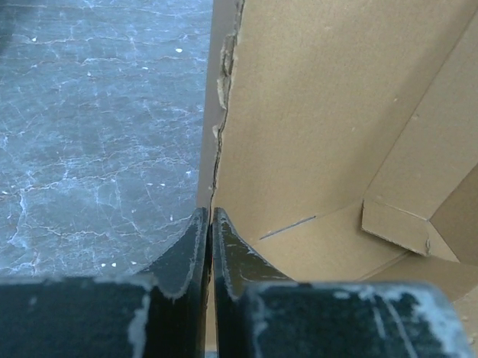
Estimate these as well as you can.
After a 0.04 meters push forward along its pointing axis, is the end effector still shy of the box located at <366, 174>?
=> yes
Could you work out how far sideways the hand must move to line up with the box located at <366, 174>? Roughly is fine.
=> Best guess: 13 centimeters to the right.
